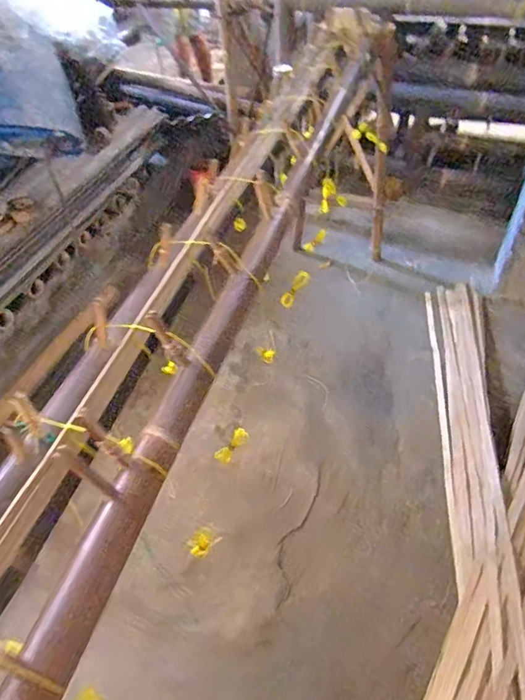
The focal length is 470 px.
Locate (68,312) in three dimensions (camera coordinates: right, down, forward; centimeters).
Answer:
(-77.2, -14.9, 187.0)

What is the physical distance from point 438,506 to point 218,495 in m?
0.63

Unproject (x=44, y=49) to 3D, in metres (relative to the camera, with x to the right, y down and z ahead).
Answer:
(-0.670, -0.923, 1.445)

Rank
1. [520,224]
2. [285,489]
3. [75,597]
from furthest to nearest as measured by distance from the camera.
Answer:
[520,224] > [285,489] > [75,597]

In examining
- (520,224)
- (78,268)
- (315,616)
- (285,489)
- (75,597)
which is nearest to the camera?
(75,597)

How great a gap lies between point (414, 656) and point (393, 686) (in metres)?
0.08

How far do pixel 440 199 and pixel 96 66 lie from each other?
147.3 centimetres

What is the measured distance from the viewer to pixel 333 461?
4.621 feet

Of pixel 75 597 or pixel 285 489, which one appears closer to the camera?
pixel 75 597

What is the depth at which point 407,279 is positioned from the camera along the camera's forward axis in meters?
1.88

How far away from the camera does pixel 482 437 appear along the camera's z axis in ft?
4.56

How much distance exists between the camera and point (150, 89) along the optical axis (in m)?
2.24

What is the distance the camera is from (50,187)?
1.65 meters

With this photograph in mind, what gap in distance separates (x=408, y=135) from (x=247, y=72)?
747 millimetres

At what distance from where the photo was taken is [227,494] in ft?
4.64

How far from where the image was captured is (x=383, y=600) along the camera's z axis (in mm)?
1178

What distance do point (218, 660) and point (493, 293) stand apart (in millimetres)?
1408

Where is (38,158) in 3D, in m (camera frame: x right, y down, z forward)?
(-0.693, -0.593, 1.456)

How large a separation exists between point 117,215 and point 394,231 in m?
1.15

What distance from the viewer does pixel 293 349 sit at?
5.837ft

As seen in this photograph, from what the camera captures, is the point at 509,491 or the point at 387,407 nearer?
the point at 509,491

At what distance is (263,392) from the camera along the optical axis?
164.7cm

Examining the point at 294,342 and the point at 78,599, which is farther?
the point at 294,342
